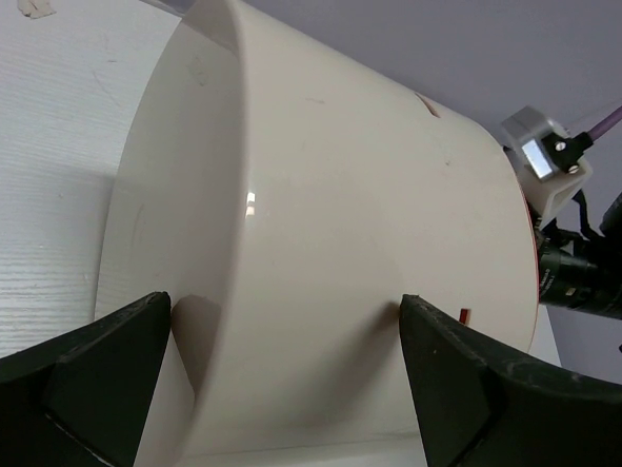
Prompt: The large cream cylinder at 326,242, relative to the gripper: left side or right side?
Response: Right

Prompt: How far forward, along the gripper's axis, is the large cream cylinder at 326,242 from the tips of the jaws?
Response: ~0.005 meters

